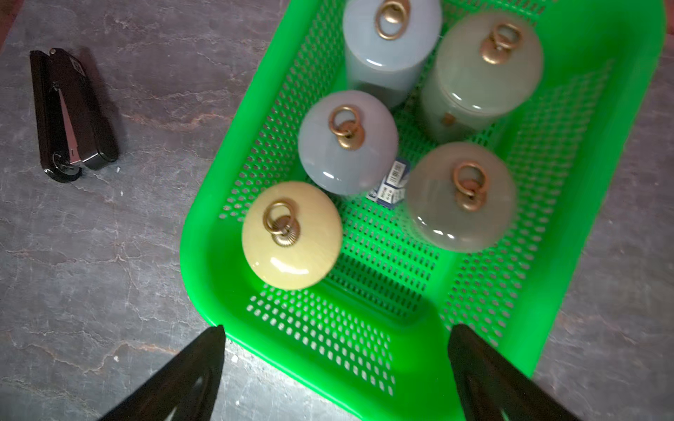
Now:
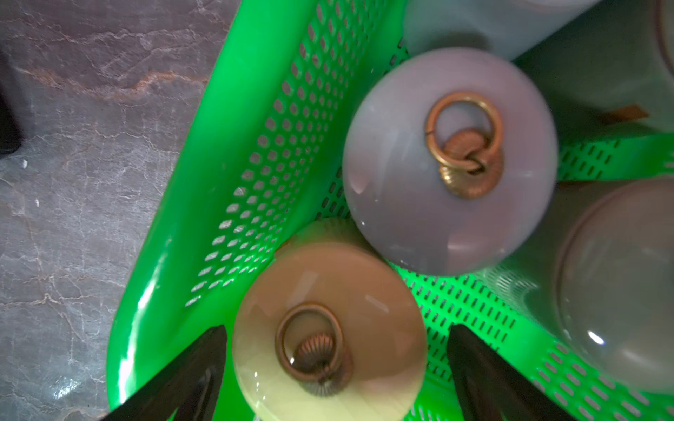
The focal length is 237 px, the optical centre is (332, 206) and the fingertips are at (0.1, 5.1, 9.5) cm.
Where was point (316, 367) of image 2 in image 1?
[281, 228]
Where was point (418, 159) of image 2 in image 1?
[327, 134]
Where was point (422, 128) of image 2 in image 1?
[327, 122]
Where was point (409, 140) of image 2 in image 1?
[323, 127]
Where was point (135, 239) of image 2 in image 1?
[180, 215]
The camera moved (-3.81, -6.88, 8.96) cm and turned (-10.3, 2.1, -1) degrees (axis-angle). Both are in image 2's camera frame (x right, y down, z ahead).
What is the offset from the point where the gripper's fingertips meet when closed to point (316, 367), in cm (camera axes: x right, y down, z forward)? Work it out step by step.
Match in image 1: (281, 228)
Lens distortion: small
Corrected for the turn = (281, 228) rotated by (10.3, -2.1, 1) degrees = (272, 184)
Parallax in y = 184 - 367 = -183 px
Pixels from centre = 184 - 206 = -22 px
Depth = (focal length * move down - pixels from centre * move ahead) / parallax = (237 * (-6.88) - (-22) * 8.96) / (-183) = (-1630.56 - (-197.12)) / (-183) = -1433.44 / (-183) = 7.8 cm
Right of the camera ~ -0.5 cm
Down from the camera ~ 5.0 cm
From the fingertips = (right, down, depth) - fingertips = (-0.5, 5.0, 7.8) - (0.1, 5.1, 9.5) = (-0.6, -0.1, -1.7) cm
Would closing now pinch that exact spot? yes
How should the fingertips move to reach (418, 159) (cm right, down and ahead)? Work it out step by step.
Match in image 1: (327, 134)
Lens distortion: small
Corrected for the turn = (327, 134) rotated by (10.3, -2.1, 1) degrees = (319, 84)
Parallax in x = 319 - 418 = -99 px
Pixels from centre = 319 - 332 = -13 px
Depth = (focal length * move right - pixels from centre * move ahead) / parallax = (237 * (-3.81) - (-13) * 8.96) / (-99) = (-902.97 - (-116.48)) / (-99) = -786.49 / (-99) = 7.9 cm
Right of the camera = (x - centre x) * depth / focal length = (418 - 332) * 7.9 / 237 = 2.9 cm
Down from the camera = (y - centre y) * depth / focal length = (159 - 206) * 7.9 / 237 = -1.6 cm
From the fingertips = (right, down, depth) - fingertips = (2.9, -1.6, 7.9) - (0.1, 5.1, 9.5) = (2.8, -6.7, -1.6) cm
Would closing now pinch that exact spot? no
